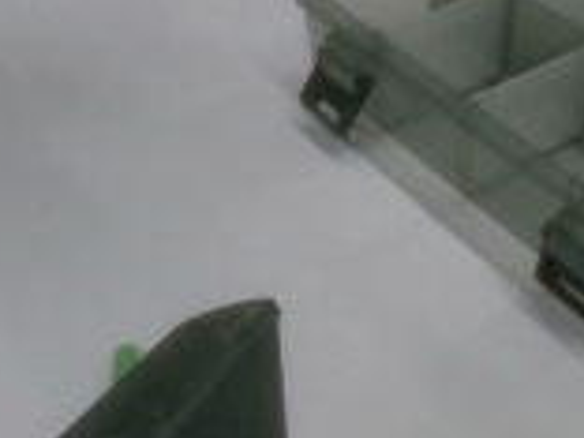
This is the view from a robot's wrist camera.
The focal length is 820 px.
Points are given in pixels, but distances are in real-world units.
The point at (432, 61) and the point at (13, 54) sit about 0.170 meters from each other.
The point at (466, 159) and the point at (211, 327) sit about 0.190 meters from each other.
The point at (320, 65) and the point at (499, 151) sit about 0.086 meters from each other.
Looking through the camera, the point at (466, 159) is about 0.268 meters away.
The point at (13, 54) is at a depth of 0.366 meters.
